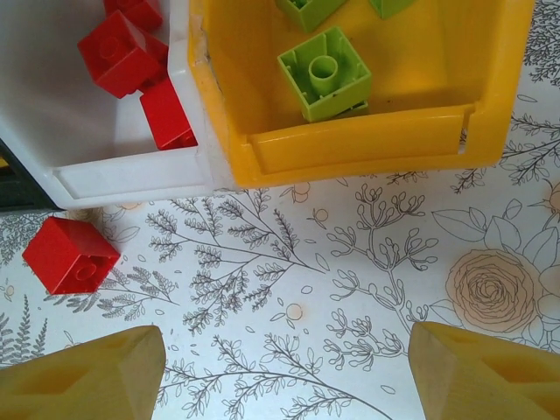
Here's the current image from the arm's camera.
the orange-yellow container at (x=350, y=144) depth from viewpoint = 15 centimetres
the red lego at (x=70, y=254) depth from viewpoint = 20 centimetres
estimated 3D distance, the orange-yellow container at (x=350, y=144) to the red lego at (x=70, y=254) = 17 centimetres
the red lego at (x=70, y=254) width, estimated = 5 centimetres
